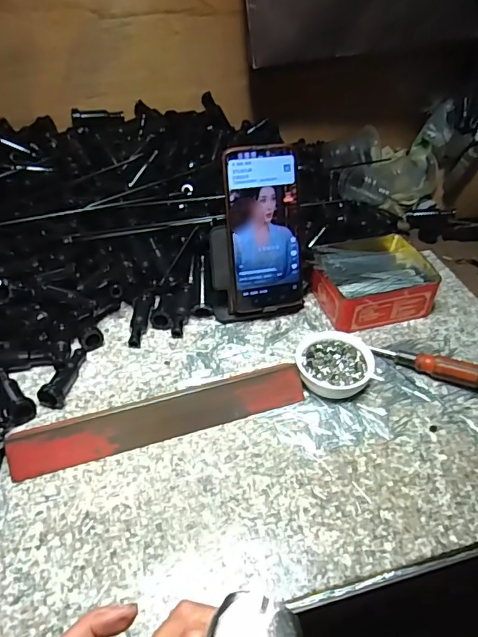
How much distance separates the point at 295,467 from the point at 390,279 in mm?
259

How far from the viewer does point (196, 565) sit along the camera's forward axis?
1.201 ft

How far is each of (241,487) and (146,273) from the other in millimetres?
269

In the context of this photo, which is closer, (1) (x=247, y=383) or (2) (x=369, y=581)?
(2) (x=369, y=581)

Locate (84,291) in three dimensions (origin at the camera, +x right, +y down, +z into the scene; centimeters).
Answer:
(-16.8, -2.9, 54.5)

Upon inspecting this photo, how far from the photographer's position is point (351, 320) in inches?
21.18

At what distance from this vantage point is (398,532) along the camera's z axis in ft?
1.267

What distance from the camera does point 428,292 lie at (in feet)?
1.807

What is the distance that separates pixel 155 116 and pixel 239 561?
1.812ft

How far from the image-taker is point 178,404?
17.64 inches

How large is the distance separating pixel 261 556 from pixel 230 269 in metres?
0.279

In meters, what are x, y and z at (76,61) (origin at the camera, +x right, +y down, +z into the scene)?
(-0.204, -0.322, 0.632)

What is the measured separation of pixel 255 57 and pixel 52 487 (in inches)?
20.77

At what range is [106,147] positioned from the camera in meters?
0.652

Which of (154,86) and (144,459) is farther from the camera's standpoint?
(154,86)

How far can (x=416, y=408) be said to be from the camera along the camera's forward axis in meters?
0.474

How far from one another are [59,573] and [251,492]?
0.500 ft

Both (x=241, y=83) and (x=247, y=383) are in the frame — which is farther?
(x=241, y=83)

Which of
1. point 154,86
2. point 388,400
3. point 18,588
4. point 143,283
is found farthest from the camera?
point 154,86

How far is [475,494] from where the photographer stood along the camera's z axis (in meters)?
0.410

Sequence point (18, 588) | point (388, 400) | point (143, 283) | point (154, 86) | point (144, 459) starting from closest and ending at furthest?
point (18, 588)
point (144, 459)
point (388, 400)
point (143, 283)
point (154, 86)

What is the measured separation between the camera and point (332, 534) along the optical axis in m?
0.383

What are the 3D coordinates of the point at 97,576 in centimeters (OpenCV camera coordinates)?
(-10.1, 18.4, 36.0)
